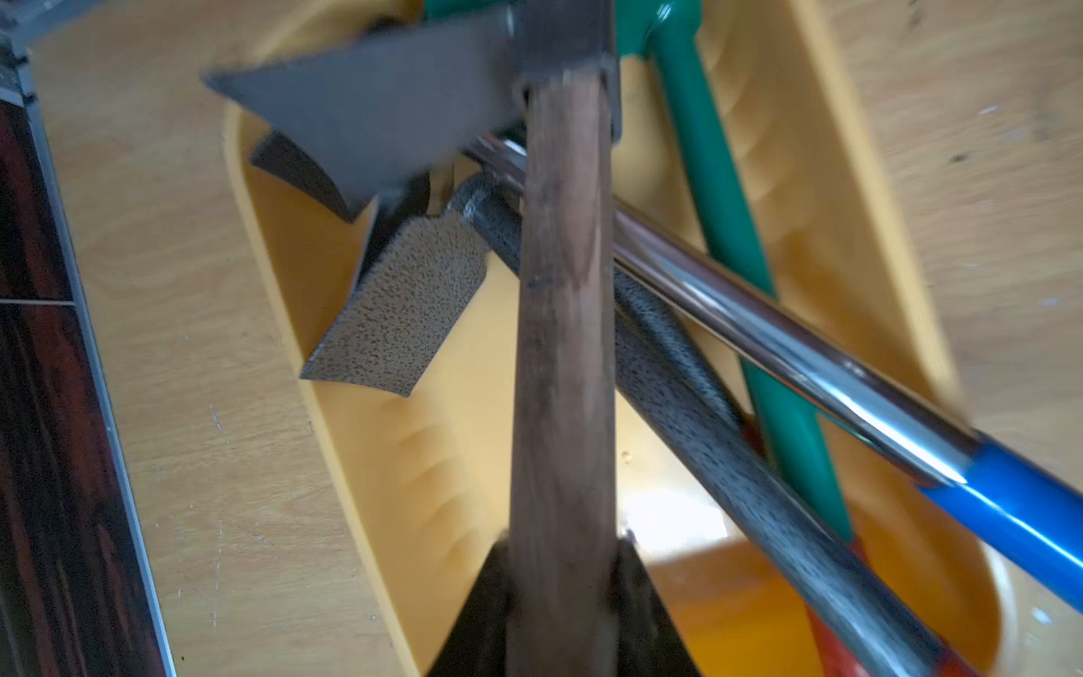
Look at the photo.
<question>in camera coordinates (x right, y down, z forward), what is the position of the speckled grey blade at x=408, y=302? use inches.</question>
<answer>(-2.9, -0.7, 7.5)</answer>
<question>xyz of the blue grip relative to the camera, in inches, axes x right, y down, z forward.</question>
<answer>(5.2, 1.8, 4.4)</answer>
